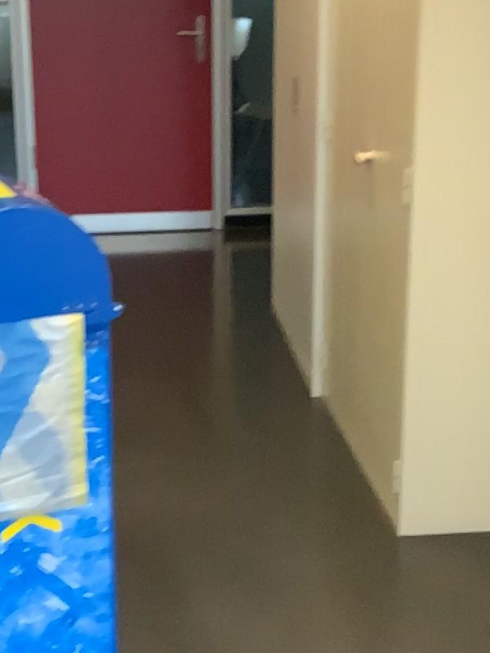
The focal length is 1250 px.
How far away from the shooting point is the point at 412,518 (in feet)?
11.2

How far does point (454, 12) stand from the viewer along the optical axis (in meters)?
3.03

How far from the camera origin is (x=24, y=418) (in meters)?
2.52

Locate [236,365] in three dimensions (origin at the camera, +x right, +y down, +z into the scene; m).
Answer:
(-0.03, 0.15, 4.70)

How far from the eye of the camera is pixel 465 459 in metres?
3.41

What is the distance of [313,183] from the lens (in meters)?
4.24

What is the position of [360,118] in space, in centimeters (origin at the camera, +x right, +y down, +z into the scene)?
(33, -60, 360)

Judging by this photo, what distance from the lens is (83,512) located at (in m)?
2.64

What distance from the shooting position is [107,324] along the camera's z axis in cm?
352

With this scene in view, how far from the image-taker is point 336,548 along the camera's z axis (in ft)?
11.1

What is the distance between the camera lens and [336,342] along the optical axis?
389 centimetres
